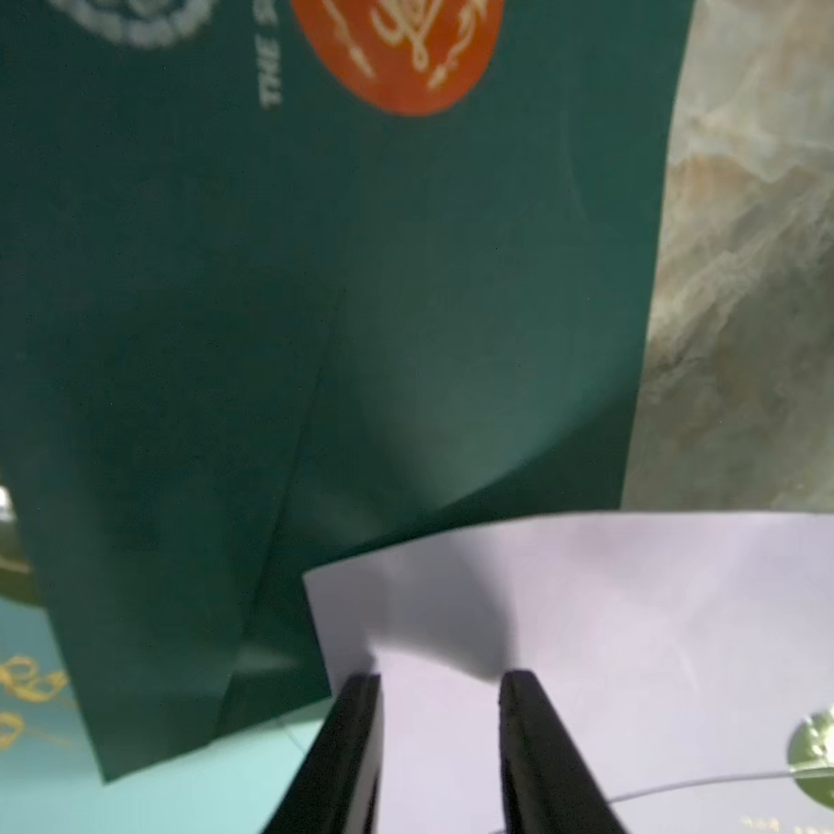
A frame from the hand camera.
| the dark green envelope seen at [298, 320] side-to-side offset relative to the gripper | left 2 cm |
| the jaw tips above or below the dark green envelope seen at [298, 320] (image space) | below |
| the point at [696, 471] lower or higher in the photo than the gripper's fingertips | higher |
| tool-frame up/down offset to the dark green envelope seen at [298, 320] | up 7 cm |
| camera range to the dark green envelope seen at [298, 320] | 7 cm |
